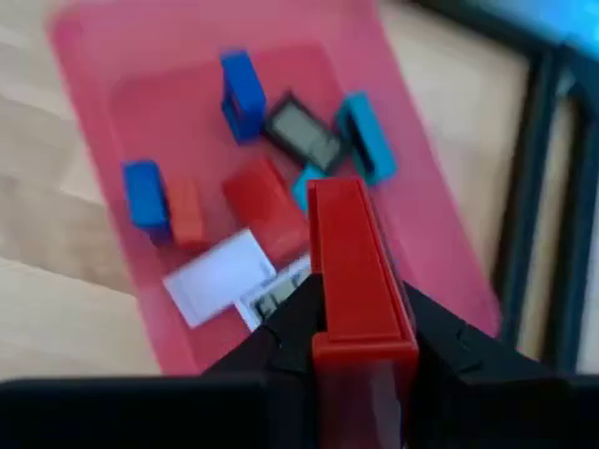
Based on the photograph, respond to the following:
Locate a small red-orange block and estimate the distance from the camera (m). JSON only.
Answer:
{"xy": [186, 208], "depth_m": 0.235}

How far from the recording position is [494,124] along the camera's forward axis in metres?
0.340

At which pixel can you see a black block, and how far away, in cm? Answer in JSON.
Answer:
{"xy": [298, 125], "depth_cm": 28.7}

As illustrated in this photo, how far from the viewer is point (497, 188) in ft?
1.081

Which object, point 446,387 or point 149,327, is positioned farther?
point 149,327

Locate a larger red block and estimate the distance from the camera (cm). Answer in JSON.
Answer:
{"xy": [263, 205], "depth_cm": 26.1}

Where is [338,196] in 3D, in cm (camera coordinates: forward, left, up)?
(11.1, -1.1, 0.8)

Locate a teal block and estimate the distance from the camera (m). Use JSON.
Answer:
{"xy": [365, 137], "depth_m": 0.274}

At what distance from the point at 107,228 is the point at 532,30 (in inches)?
14.72

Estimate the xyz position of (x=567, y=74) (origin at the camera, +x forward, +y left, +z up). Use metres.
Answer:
(0.337, -0.231, 0.130)

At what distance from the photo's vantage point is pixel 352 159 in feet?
0.965

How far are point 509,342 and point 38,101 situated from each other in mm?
364

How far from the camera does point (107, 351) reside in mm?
253

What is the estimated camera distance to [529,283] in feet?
1.008

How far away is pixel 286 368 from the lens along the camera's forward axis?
6.0 cm

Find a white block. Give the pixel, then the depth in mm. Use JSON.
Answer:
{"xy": [220, 277], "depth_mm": 254}

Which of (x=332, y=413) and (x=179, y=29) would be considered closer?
(x=332, y=413)

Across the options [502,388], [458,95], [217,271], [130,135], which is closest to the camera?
[502,388]

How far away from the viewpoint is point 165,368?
0.258 metres

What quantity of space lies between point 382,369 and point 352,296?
1.5 centimetres

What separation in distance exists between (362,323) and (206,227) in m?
0.221

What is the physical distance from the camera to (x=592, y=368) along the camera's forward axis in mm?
308
